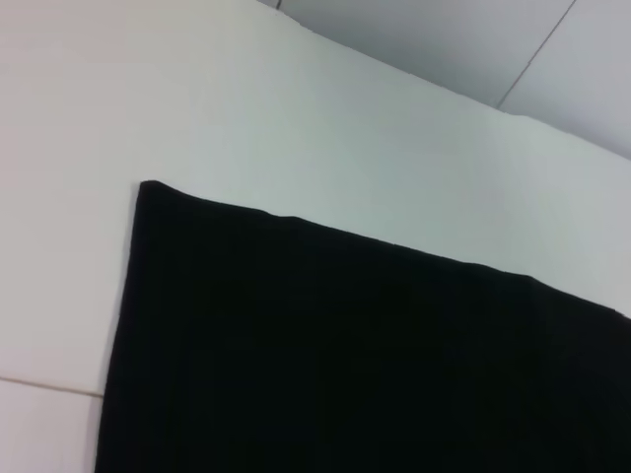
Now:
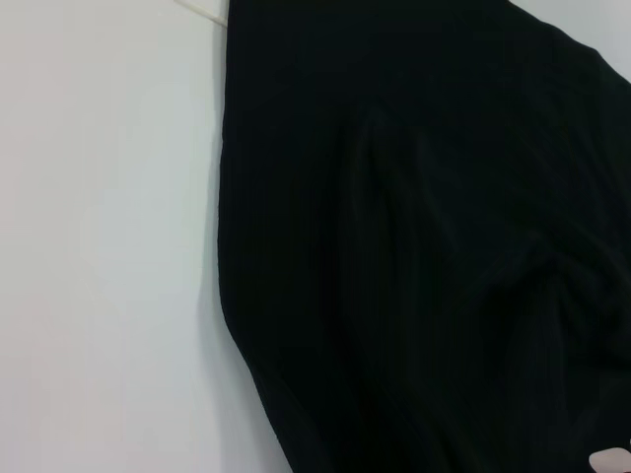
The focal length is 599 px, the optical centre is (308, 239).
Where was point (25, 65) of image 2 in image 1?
out of view
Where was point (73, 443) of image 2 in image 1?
out of view
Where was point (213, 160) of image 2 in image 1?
out of view
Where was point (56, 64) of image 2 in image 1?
out of view
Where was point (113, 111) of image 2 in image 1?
out of view
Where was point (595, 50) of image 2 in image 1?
[527, 274]
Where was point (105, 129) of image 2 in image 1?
out of view
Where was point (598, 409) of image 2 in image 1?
out of view
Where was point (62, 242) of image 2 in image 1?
out of view
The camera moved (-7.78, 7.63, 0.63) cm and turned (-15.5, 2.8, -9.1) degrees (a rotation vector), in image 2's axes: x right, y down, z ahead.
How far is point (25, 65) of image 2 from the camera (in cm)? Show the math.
In image 1: out of view, so can't triangulate
Estimated depth: about 21.2 cm
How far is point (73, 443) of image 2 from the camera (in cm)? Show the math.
In image 1: out of view, so can't triangulate
Estimated depth: about 16.6 cm
